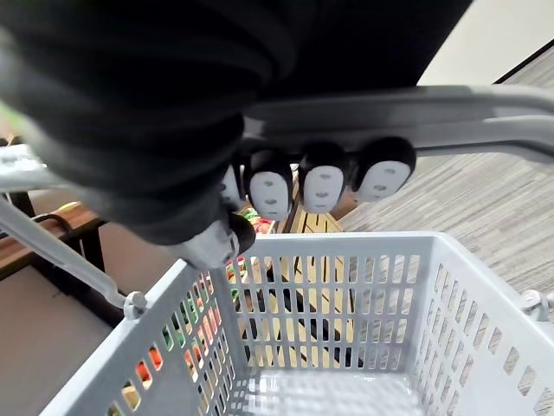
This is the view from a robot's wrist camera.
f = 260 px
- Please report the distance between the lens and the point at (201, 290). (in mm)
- 266mm.
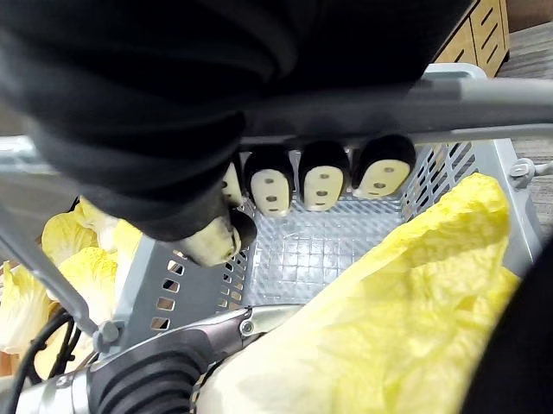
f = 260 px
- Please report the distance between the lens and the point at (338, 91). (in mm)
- 71mm.
